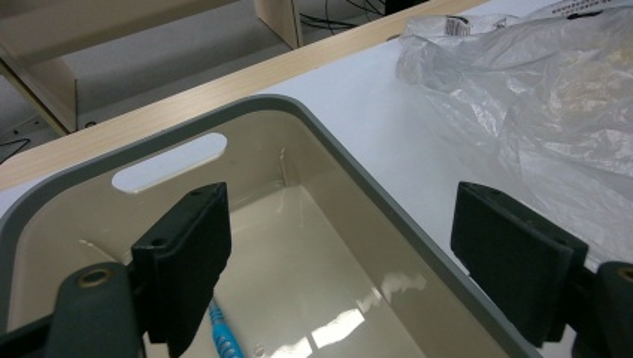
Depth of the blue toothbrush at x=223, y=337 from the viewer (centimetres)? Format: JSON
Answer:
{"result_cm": 19.9}
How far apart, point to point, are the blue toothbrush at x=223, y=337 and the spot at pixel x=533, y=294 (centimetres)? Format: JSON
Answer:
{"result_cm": 18.1}
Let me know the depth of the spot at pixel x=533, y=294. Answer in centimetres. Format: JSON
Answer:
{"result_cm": 7.1}
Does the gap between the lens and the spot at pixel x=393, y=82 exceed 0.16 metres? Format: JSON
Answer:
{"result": true}
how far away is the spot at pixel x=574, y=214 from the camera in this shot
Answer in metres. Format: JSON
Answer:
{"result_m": 0.241}
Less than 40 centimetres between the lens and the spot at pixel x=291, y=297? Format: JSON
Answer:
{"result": true}
